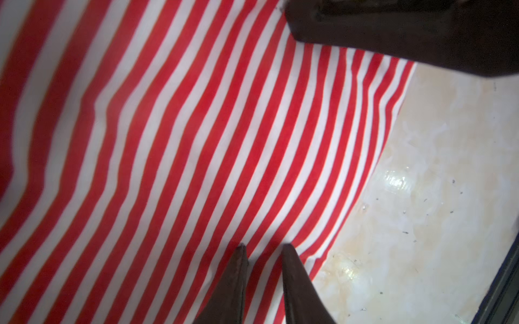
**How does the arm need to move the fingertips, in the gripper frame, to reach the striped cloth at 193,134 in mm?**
left: 27mm / up: 62mm / forward: 11mm

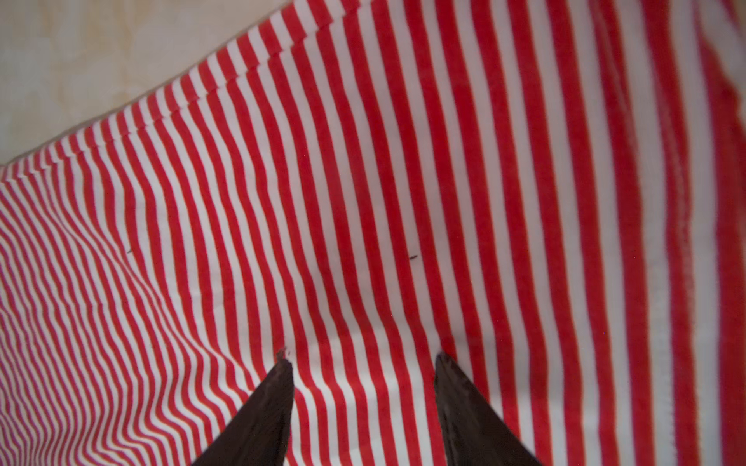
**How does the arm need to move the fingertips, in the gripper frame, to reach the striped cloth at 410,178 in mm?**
right: 17mm / up: 60mm / forward: 25mm

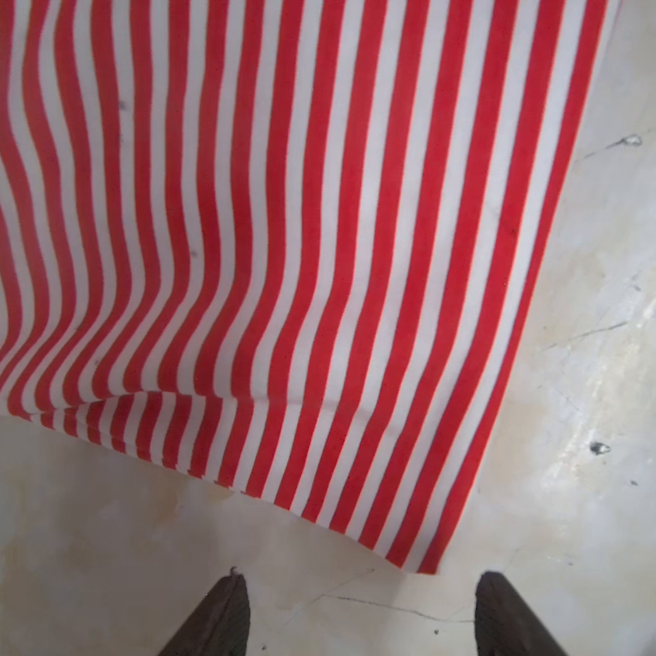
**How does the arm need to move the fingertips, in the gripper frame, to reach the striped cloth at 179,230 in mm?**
left: 49mm / up: 66mm / forward: 66mm

